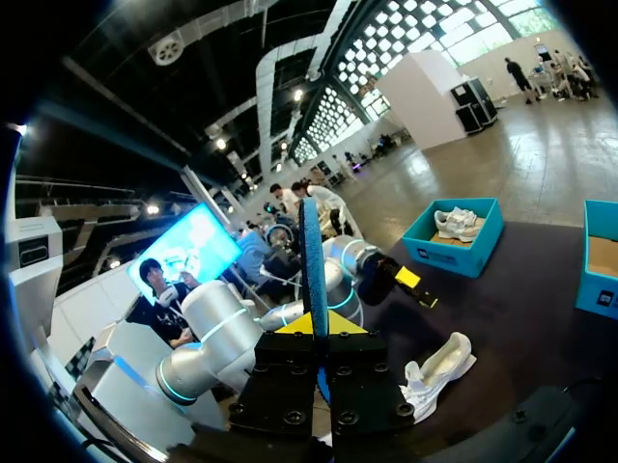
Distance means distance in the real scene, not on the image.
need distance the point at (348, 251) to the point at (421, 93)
About 590.5 cm
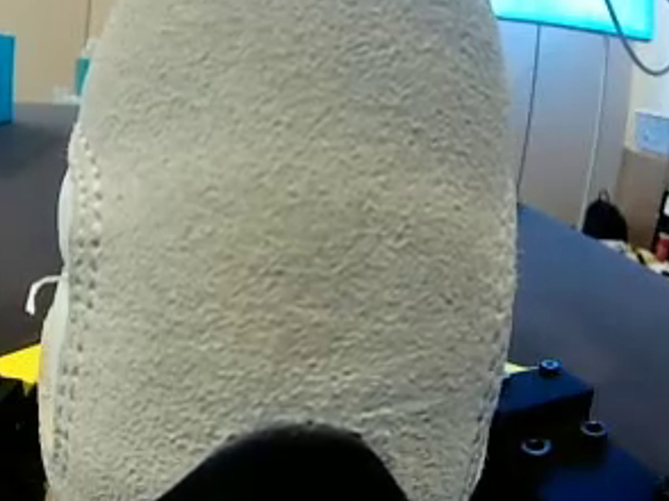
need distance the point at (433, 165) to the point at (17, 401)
About 7.3 cm
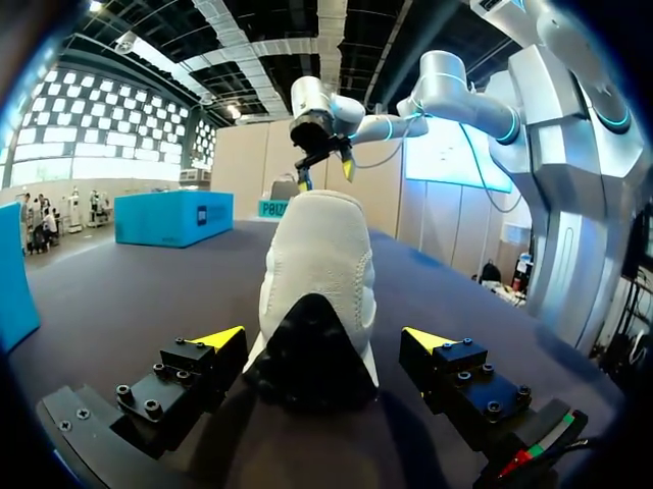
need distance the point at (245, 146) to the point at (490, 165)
About 264.4 cm
